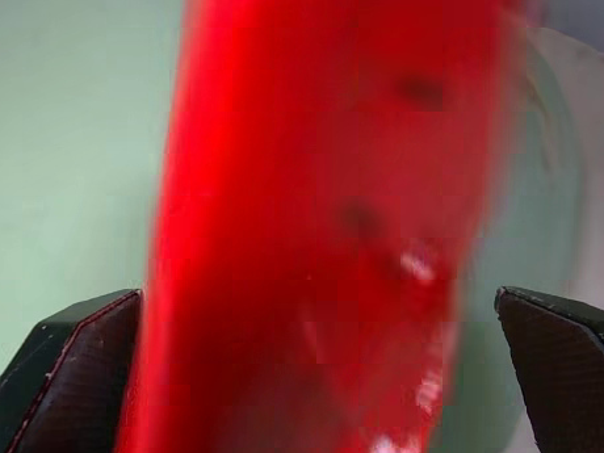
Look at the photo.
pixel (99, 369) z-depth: 7 centimetres
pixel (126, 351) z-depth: 8 centimetres
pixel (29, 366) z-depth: 6 centimetres
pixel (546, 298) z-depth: 9 centimetres
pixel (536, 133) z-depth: 12 centimetres
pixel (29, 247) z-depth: 12 centimetres
